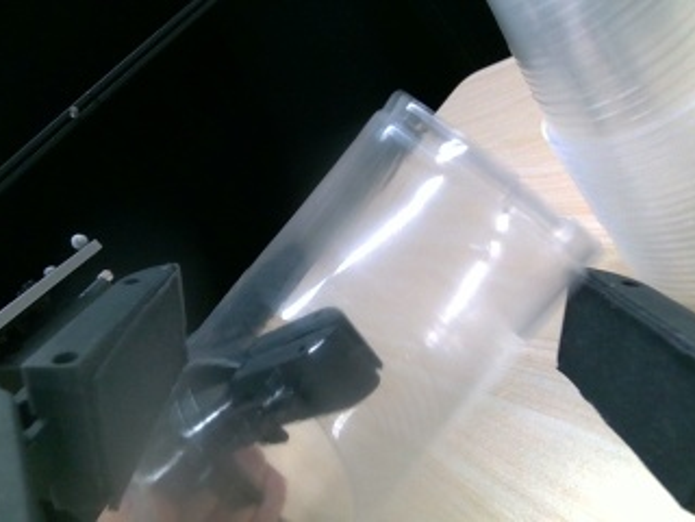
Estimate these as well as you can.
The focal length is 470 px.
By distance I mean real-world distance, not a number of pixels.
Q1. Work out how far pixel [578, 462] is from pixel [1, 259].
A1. About 117.5 cm

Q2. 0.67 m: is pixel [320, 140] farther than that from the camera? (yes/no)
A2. Yes

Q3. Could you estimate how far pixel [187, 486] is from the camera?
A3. About 13.7 cm

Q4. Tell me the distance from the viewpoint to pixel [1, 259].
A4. About 99.8 cm

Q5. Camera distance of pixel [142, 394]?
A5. About 7.5 cm

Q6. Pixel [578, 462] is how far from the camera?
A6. About 19.5 cm

